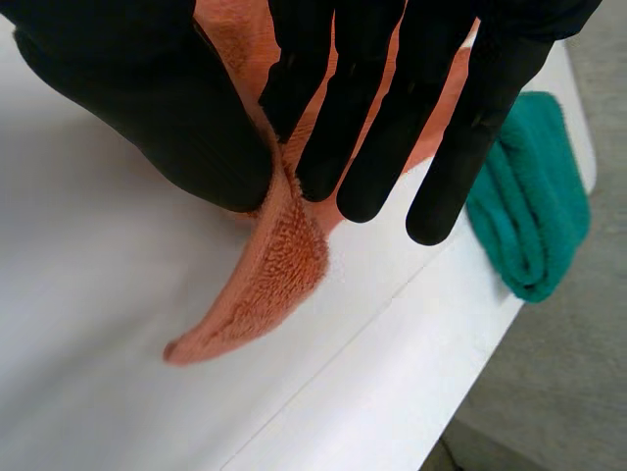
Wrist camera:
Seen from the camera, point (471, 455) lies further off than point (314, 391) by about 1063 millimetres.
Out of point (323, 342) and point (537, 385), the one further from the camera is point (537, 385).
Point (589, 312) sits 776 millimetres from the camera.
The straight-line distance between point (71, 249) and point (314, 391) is 162 millimetres.
